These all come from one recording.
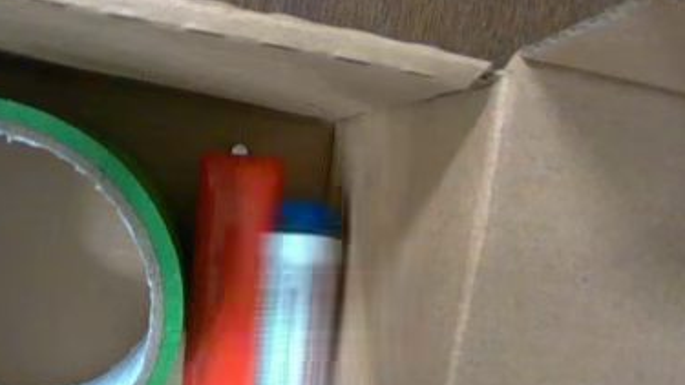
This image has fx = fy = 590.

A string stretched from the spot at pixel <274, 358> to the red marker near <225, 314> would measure 1.7 centimetres.
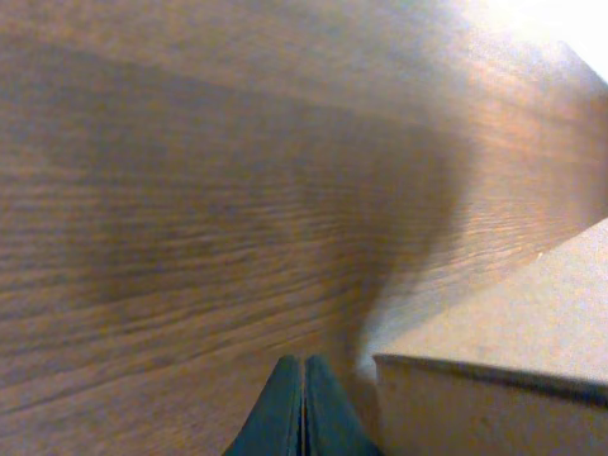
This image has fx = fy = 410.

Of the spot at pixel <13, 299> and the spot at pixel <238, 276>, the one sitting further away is the spot at pixel <238, 276>.
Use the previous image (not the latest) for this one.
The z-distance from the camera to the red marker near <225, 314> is 14.7 centimetres.
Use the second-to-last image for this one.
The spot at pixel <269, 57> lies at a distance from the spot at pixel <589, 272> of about 6.1 centimetres.
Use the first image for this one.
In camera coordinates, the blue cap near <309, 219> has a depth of 15.5 centimetres.
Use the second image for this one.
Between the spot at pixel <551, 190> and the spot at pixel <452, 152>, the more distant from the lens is the spot at pixel <551, 190>.
